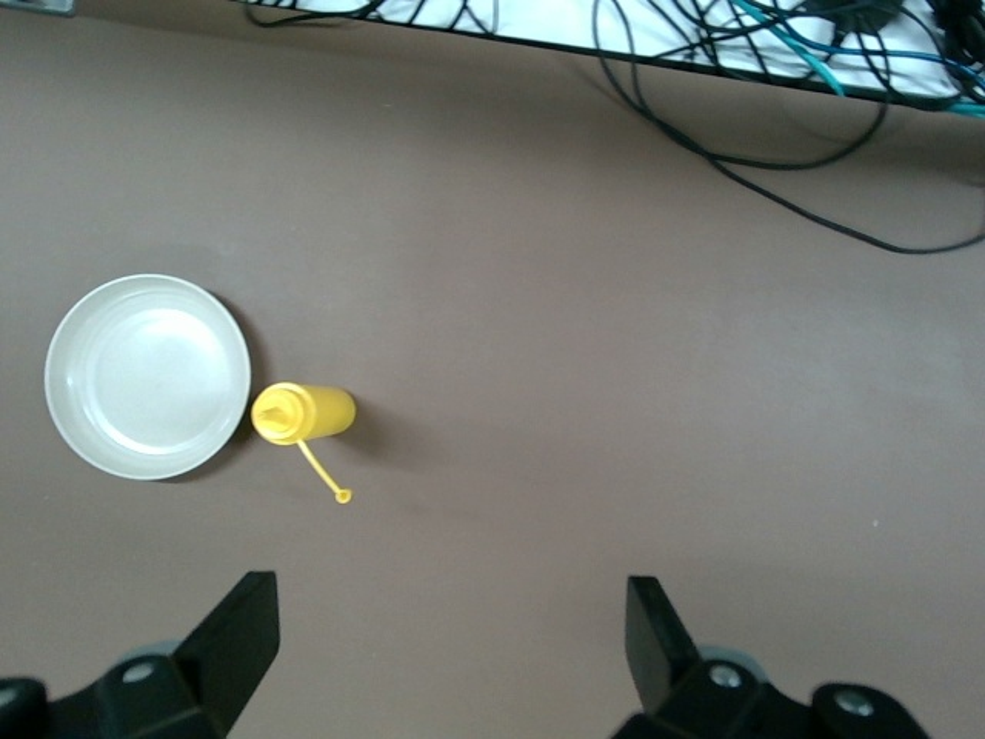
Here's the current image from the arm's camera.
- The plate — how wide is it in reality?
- 203 mm.
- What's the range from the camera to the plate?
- 590 mm.
